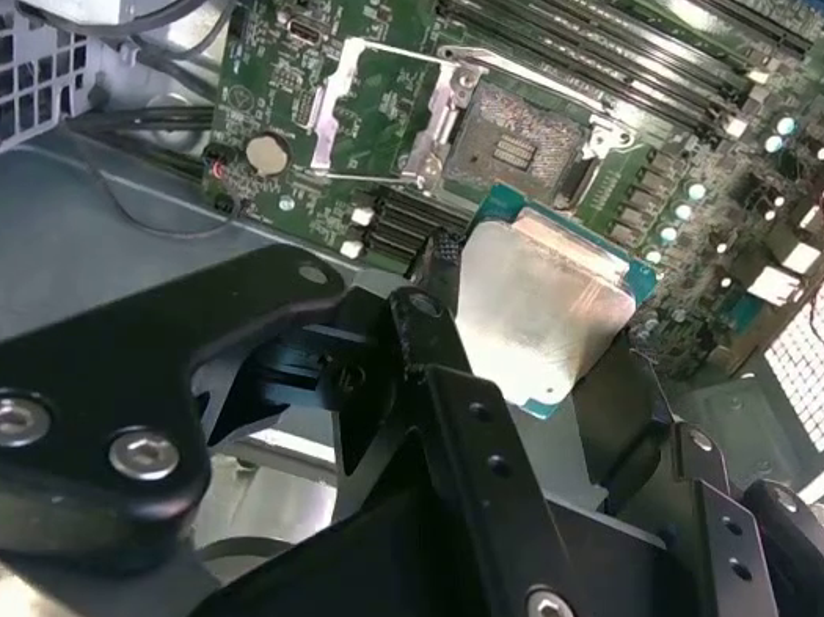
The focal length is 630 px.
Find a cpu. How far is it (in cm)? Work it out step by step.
Pixel: (537, 311)
Endpoints: (461, 263), (605, 348)
Span in pixels = sqrt((605 - 461)**2 + (348 - 263)**2) = 167 px
True span ~ 4.1 cm
Depth = focal length * true span / span in pixels = 630 * 4.1 / 167 = 15.5 cm
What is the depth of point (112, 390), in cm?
6.5
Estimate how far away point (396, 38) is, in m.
0.282
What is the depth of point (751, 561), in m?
0.087
